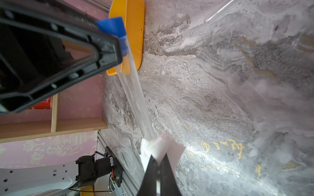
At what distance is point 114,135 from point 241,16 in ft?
1.774

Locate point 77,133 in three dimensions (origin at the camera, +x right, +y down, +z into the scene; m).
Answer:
(-0.480, 0.211, 0.664)

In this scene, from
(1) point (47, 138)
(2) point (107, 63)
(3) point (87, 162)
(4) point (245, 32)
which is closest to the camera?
(2) point (107, 63)

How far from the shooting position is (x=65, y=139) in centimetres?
62.9

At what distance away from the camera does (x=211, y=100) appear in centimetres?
17.6

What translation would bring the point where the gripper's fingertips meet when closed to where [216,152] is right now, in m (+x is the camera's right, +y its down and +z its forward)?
(0.089, 0.029, 0.071)

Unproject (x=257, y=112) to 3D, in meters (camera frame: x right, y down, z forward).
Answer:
(0.121, 0.019, 0.133)

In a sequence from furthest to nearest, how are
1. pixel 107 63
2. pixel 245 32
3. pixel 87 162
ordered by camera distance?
pixel 87 162 > pixel 245 32 > pixel 107 63

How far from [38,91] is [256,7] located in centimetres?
23.4

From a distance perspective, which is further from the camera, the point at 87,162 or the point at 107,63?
the point at 87,162

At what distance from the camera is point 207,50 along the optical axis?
0.183 m

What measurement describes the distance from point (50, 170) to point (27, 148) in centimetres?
38.5

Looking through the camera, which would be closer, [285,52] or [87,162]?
[285,52]

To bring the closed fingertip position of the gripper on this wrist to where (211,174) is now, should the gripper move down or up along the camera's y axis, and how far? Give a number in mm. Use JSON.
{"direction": "down", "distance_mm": 63}

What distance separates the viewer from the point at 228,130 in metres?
0.156

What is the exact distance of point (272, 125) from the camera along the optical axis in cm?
12.3

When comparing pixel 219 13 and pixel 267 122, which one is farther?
pixel 219 13

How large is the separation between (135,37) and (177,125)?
0.824 feet

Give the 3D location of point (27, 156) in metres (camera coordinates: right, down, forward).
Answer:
(-0.637, 0.278, 0.539)

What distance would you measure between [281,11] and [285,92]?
8.4cm

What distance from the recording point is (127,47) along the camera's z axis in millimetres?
77

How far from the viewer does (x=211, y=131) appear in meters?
0.173

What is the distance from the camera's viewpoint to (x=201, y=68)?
19.2 centimetres

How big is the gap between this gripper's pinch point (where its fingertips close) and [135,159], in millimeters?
297

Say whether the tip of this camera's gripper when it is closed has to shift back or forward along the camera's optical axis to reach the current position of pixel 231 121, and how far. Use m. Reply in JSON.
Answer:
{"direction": "forward", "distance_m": 0.058}

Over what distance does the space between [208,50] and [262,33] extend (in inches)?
2.56

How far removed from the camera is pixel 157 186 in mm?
68
